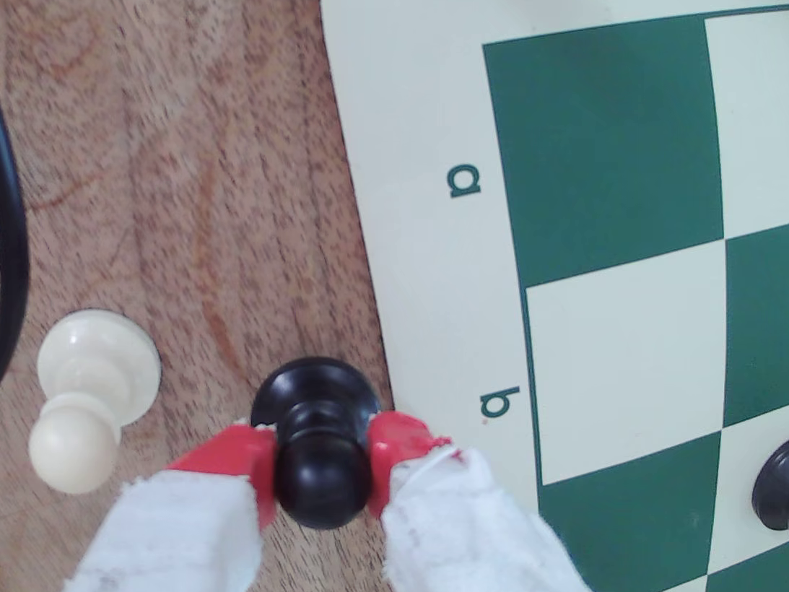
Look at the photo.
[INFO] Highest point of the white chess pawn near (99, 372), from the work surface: 3.0 cm
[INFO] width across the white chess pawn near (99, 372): 1.5 cm
